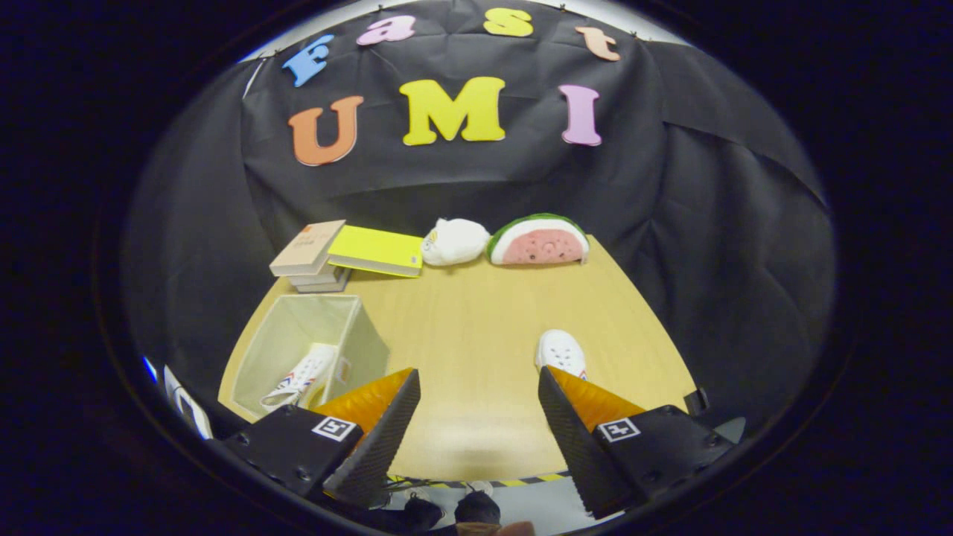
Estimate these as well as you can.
When swapping the watermelon plush seen at [539, 242] and the yellow book, which object travels toward the right of the frame: the yellow book or the watermelon plush seen at [539, 242]?
the yellow book
If the picture were gradually cropped from its right side, which of the yellow book or the watermelon plush seen at [539, 242] would survive longer?
the yellow book
